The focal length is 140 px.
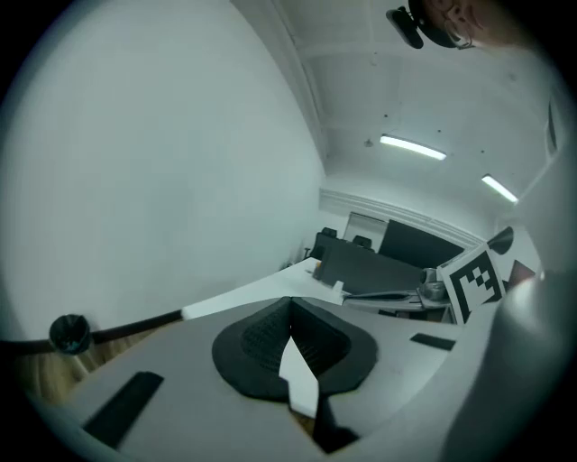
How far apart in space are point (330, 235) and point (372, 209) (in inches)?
52.89

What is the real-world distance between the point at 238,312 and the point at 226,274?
136.9 centimetres

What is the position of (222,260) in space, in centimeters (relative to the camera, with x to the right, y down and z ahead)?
(-62.0, 28.9, 115.0)

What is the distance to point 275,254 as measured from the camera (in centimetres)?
206.0

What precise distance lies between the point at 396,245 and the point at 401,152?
3.148 meters

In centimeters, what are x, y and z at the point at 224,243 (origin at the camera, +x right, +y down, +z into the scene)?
(-58.0, 12.7, 112.1)

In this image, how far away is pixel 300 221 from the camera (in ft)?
8.640

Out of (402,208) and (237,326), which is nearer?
(237,326)

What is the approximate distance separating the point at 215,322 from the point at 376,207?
3597 millimetres

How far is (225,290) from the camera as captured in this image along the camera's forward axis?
1.282m

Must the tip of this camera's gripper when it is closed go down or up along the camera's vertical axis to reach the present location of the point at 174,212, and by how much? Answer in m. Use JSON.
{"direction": "up", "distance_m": 0.153}

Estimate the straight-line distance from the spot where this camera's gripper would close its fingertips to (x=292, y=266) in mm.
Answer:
760

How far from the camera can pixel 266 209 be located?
61.20 inches

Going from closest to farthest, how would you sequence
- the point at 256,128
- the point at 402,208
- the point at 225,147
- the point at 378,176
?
the point at 225,147 → the point at 256,128 → the point at 402,208 → the point at 378,176

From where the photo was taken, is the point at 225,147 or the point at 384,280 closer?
the point at 384,280

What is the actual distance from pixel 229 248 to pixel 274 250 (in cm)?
87.7

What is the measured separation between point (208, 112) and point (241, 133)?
1.066ft

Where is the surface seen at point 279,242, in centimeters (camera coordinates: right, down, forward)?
(-16.7, 20.6, 205.0)

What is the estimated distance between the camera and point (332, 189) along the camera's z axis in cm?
324.0

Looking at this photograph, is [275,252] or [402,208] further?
[402,208]

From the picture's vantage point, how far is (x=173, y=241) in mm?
713

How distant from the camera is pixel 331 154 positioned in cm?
353.5

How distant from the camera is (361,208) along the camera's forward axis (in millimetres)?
3225

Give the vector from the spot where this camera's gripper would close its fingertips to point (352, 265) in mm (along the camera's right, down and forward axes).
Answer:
(308, 133, 524)

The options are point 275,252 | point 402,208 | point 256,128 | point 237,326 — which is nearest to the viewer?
point 237,326

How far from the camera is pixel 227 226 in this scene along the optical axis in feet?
3.645

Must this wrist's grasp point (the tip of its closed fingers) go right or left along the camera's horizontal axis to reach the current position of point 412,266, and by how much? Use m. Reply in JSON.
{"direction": "right", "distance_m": 0.587}
